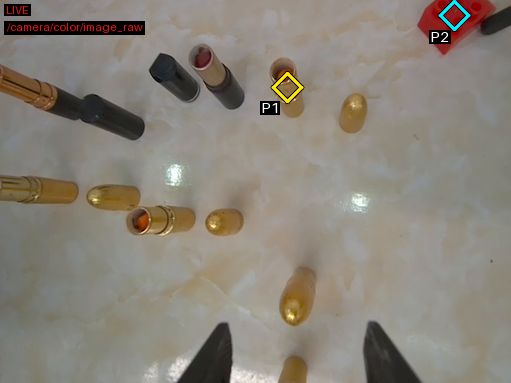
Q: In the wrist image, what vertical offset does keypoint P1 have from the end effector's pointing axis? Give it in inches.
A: Up: 2.2 inches.
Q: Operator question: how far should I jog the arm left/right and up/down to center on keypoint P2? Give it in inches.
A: Right: 4.5 inches / up: 3.7 inches.
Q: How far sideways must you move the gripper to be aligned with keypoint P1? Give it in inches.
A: Left: 0.3 inches.
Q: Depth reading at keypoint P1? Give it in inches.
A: ~7.0 inches.
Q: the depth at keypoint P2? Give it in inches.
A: ~8.5 inches.
